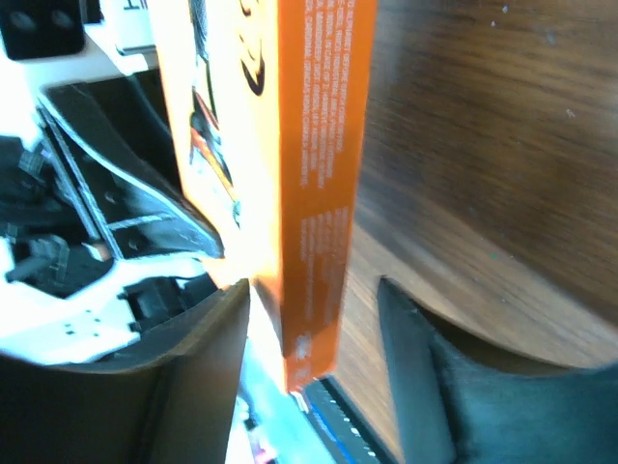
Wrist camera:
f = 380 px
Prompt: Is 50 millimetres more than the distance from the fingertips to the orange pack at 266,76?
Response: nope

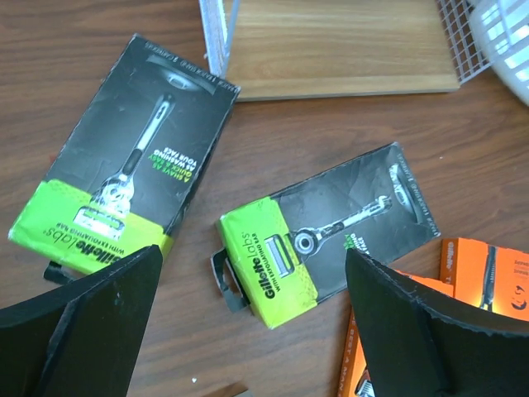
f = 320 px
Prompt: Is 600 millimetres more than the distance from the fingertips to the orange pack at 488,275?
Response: yep

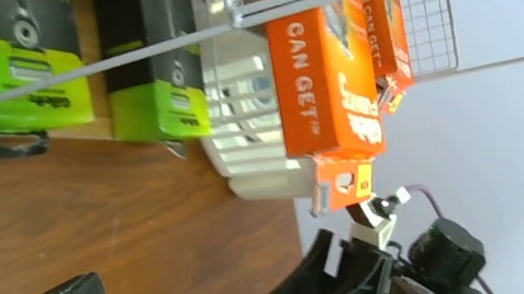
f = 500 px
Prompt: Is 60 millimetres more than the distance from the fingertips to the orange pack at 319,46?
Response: nope

